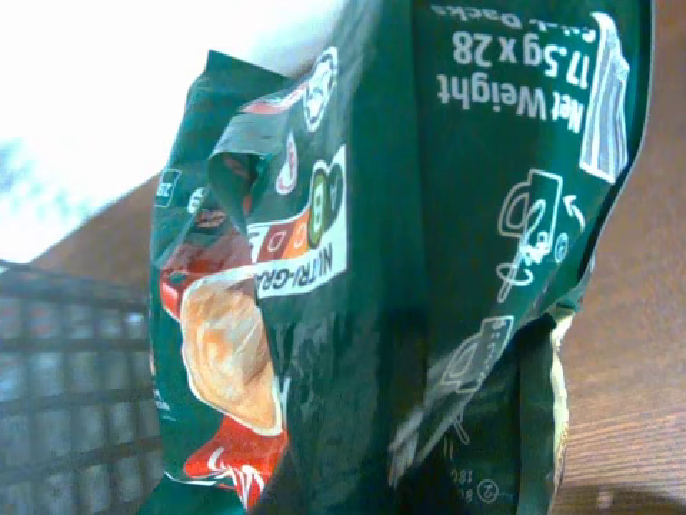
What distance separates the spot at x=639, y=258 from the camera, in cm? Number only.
27

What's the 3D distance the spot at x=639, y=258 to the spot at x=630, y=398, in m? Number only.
0.08

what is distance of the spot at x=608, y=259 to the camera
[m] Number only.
0.28

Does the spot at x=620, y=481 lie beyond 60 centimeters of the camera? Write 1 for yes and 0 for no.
0

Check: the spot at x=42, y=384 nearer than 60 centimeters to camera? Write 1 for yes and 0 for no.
1

